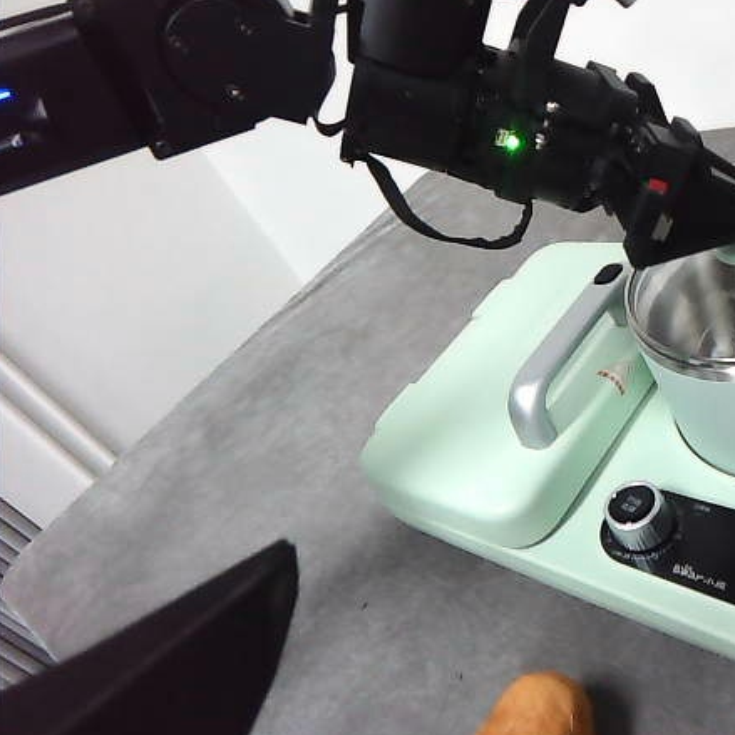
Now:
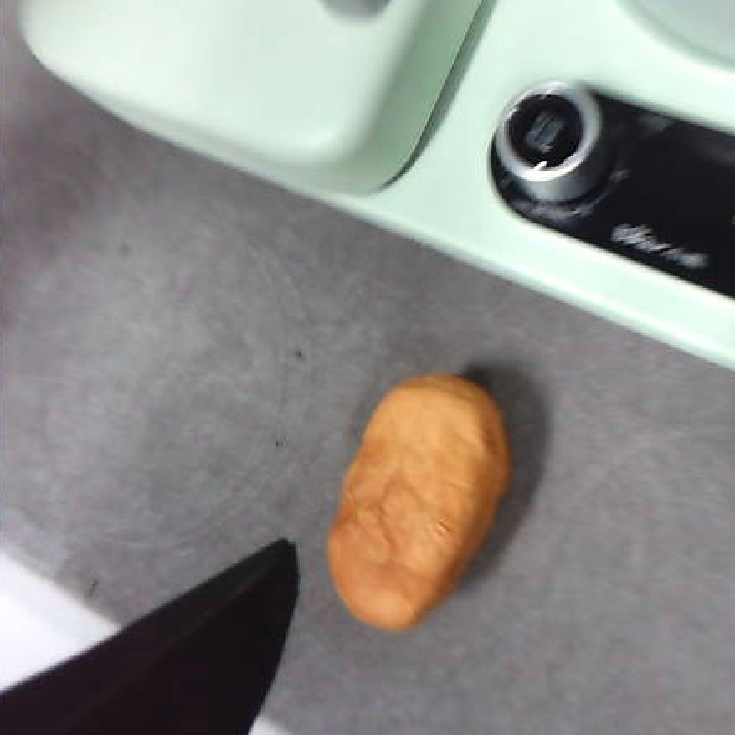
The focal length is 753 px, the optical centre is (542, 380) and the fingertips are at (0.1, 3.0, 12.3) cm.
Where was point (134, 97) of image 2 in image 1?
[409, 491]
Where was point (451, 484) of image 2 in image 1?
out of view
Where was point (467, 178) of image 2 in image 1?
[587, 539]
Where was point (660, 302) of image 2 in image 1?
[699, 610]
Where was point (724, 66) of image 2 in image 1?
out of view
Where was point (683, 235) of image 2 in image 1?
[714, 569]
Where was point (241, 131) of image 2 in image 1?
[463, 505]
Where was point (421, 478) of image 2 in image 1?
[526, 734]
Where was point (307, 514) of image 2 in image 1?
out of view
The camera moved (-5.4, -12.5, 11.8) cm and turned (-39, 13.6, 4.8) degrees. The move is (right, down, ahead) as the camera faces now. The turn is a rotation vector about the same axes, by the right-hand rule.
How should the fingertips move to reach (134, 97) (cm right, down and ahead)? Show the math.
Same point in image 1: (409, 491)
Lens distortion: small
With the camera's turn undone = (409, 491) rotated by (39, -13.6, -4.8) degrees = (156, -58)
Disparity in y = -58 - 97 = -155 px
Pixels from centre = -58 - 380 = -438 px
Depth = (focal length * move down - pixels from centre * move ahead) / disparity = (753 * (-12.5) - (-438) * 11.8) / (-155) = (-9412.5 - (-5168.4)) / (-155) = -4244.1 / (-155) = 27.4 cm
Right of the camera ~ -14.7 cm
Down from the camera ~ -10.2 cm
From the fingertips = (right, down, depth) - fingertips = (-14.7, -10.2, 27.4) - (0.1, 3.0, 12.3) = (-14.8, -13.2, 15.1) cm
If I closed now, would that point be between the fingertips? no
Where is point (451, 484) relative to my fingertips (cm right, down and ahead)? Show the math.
Same point in image 1: out of view, so can't triangulate
Depth by eye ~ 26.3 cm
Right of the camera = (x - centre x) * depth / focal length = (451 - 542) * 26.3 / 753 = -3.2 cm
Down from the camera = (y - centre y) * depth / focal length = (484 - 380) * 26.3 / 753 = 3.6 cm
From the fingertips = (right, down, depth) - fingertips = (-3.2, 3.6, 26.3) - (0.1, 3.0, 12.3) = (-3.3, 0.6, 14.0) cm
If I closed now, would that point be between the fingertips? no
